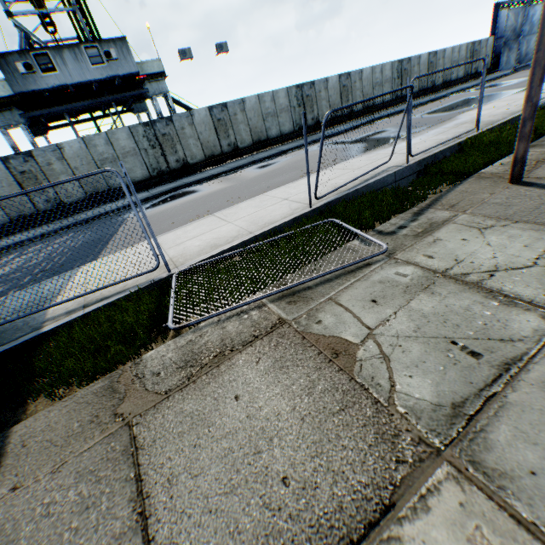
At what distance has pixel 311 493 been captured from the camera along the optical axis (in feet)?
6.32

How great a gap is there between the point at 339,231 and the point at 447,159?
18.0 feet

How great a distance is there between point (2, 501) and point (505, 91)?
27.4 metres

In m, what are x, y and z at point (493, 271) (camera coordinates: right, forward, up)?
(2.77, 3.42, 0.02)

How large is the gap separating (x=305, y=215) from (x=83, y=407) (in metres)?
5.62

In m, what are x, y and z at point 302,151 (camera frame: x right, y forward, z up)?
(1.84, 16.58, 7.38)

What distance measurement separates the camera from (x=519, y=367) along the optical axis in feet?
7.66

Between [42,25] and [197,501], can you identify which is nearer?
[197,501]

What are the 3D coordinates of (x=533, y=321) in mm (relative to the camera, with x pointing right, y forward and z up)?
(2569, 2682, -482)

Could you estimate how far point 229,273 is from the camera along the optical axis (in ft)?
16.5

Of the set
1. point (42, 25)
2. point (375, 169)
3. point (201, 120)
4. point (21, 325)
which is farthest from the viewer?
point (42, 25)

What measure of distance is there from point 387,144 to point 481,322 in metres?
10.8

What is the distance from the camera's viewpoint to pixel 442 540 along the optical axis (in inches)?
62.7

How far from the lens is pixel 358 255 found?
171 inches

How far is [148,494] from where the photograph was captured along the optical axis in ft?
7.11

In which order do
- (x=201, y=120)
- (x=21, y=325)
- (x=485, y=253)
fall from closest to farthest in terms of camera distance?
(x=485, y=253) < (x=21, y=325) < (x=201, y=120)

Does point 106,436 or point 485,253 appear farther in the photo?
point 485,253

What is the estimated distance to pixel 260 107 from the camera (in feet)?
61.4

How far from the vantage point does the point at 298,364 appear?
2908 mm

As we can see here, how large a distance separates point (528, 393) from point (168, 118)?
19.1 m

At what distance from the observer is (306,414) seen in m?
2.42

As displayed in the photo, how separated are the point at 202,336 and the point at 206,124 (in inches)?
686

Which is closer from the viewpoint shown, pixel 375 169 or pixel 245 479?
pixel 245 479
